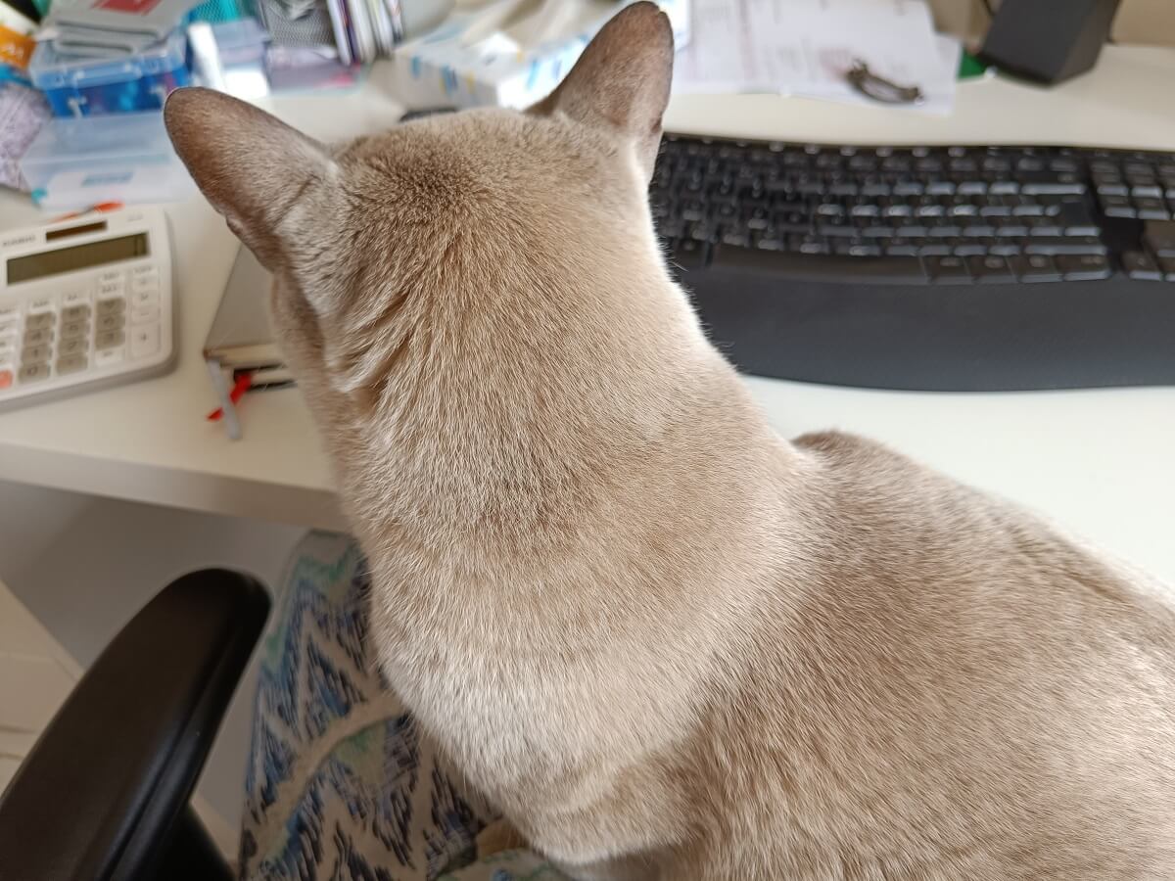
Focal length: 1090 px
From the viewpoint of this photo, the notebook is 79.9 cm away.
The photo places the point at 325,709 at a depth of 84.1 cm.
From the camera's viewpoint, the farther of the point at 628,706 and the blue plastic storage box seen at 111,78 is the blue plastic storage box seen at 111,78.
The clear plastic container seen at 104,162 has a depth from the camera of 94.9 cm.
